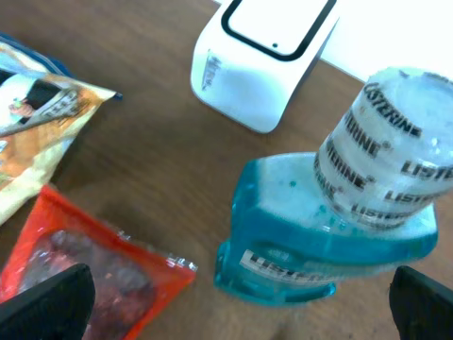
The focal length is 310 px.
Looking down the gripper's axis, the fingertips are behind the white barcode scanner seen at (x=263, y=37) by 7.7 inches.
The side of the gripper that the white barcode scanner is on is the right.
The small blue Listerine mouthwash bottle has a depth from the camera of 3.8 inches.
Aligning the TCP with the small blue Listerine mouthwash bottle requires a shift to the right.
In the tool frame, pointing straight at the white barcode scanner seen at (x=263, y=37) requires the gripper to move up.
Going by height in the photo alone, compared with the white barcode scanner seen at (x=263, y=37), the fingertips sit lower.
